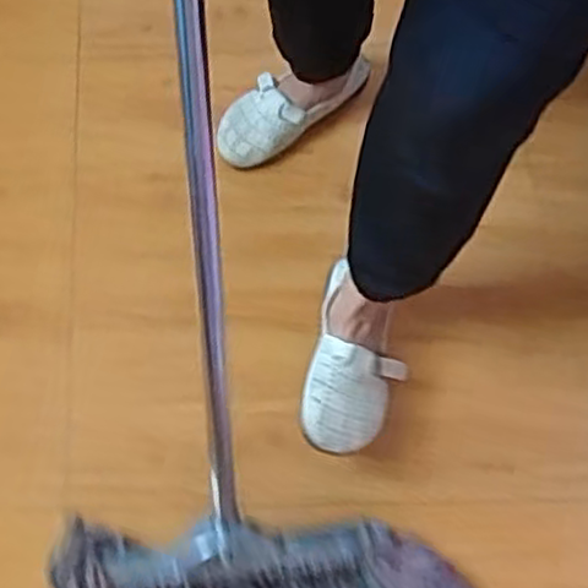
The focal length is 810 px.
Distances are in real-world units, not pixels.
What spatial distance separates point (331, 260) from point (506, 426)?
277 mm

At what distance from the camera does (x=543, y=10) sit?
1.817ft

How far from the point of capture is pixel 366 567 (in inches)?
36.93

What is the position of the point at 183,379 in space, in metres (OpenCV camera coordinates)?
(-0.139, 0.102, 1.020)

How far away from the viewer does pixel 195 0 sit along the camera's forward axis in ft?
1.90

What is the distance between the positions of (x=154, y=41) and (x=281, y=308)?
42.7 cm

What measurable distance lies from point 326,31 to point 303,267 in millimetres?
324

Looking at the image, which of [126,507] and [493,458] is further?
[493,458]

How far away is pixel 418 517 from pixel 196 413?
0.28 m

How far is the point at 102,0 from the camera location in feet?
3.68

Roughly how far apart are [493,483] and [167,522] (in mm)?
383

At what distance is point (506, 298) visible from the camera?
1.10 metres

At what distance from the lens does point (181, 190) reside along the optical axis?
108.4 cm

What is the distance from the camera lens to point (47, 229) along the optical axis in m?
1.04

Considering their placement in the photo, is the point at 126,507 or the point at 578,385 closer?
the point at 126,507

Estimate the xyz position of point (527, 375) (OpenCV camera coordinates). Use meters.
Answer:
(0.272, 0.089, 1.086)

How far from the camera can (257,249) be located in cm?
106.7

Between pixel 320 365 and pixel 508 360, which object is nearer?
pixel 320 365

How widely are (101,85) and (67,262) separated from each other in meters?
0.27

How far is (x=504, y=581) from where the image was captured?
3.344 feet

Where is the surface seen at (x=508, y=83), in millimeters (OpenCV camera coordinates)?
(151, -152, 599)
